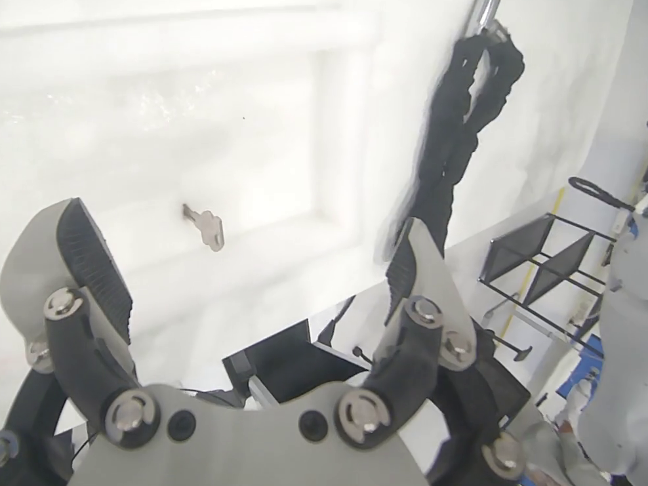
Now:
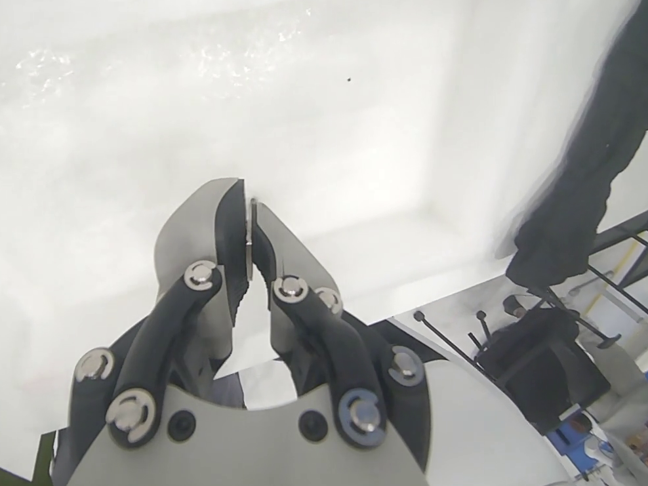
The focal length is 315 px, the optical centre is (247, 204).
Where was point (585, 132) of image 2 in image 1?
[425, 156]
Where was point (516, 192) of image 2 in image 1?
[384, 204]
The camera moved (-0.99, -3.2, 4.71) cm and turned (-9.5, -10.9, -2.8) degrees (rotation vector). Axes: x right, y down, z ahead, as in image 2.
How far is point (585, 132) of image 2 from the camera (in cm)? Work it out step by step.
Same point in image 1: (425, 156)
Lens distortion: too large to triangulate
Depth by eye ≈ 20.2 cm
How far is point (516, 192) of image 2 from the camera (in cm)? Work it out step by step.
Same point in image 1: (384, 204)
Lens distortion: too large to triangulate
Depth by eye ≈ 22.8 cm
